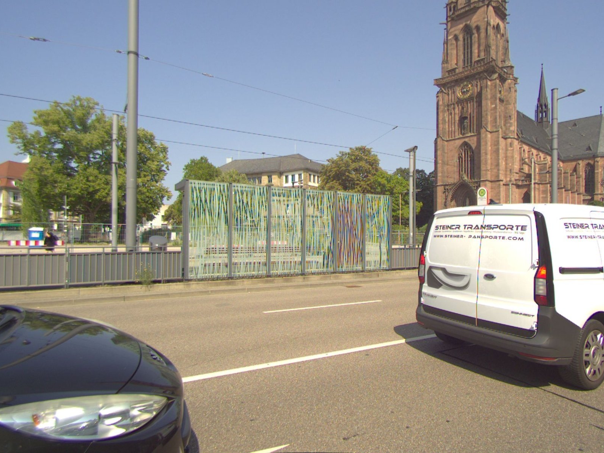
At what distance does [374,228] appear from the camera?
43.2ft

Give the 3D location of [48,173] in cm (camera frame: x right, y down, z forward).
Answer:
(-3481, -696, 5234)

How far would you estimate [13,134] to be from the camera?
164ft

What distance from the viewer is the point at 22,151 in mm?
54439

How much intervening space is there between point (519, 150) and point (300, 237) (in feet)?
260

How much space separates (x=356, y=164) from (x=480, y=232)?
7227 centimetres

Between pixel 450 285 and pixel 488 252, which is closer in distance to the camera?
pixel 488 252

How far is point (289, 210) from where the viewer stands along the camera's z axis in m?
11.6

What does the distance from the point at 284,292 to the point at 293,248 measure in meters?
2.31

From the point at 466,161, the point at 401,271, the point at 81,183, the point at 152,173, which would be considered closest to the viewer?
the point at 401,271

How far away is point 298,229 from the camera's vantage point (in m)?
11.8

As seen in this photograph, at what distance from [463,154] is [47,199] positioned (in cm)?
7157

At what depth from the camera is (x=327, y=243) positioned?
12.5 meters

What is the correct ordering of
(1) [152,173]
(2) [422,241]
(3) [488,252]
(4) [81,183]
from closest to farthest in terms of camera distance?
(3) [488,252] < (2) [422,241] < (4) [81,183] < (1) [152,173]

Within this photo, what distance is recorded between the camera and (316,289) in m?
10.3

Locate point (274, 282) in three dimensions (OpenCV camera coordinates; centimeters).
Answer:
(-80, 158, 1088)

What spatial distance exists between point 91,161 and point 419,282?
197 feet

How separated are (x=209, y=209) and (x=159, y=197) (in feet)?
180

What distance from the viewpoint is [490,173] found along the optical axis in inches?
2717

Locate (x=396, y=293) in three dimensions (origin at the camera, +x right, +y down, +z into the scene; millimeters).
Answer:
(2413, 1644, 9375)

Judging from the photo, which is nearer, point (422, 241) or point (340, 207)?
point (422, 241)

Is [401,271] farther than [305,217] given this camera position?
Yes

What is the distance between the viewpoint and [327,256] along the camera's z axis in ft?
40.4
